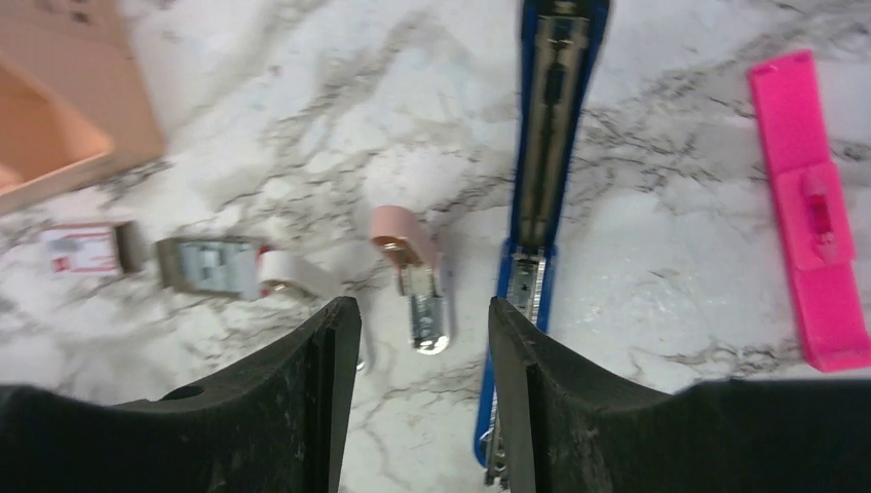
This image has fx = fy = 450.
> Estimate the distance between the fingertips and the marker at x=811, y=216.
The marker at x=811, y=216 is 19.9 cm away.
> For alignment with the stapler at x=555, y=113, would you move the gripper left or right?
Looks like right.
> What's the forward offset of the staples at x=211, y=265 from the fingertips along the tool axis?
It's 10.6 cm.
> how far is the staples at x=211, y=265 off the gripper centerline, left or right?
Around 15.1 cm to the left.
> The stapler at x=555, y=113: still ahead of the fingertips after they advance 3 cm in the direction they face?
Yes.
